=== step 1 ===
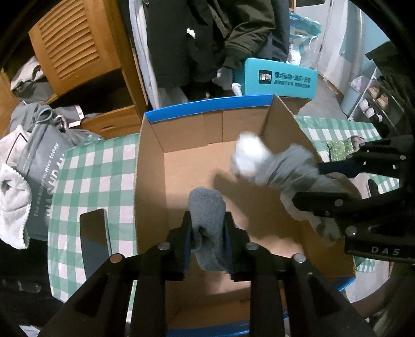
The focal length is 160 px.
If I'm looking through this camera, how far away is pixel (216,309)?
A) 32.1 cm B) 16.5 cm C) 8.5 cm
B
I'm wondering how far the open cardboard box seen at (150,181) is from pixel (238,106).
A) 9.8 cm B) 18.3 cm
B
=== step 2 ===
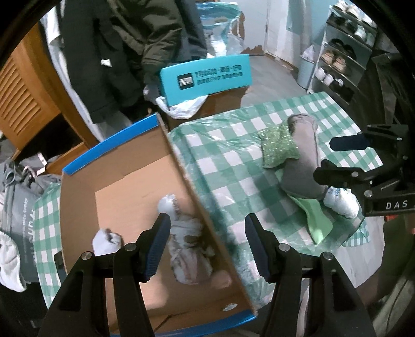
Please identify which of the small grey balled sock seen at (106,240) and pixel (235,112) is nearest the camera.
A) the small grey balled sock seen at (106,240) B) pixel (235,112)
A
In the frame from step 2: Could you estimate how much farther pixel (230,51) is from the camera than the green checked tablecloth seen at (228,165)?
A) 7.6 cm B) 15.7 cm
B
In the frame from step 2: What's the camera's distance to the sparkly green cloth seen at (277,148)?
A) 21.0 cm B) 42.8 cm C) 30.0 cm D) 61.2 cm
C
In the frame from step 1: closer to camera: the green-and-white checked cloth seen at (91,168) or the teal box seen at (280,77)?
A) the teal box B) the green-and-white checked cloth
B
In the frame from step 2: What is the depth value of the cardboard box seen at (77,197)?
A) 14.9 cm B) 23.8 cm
B
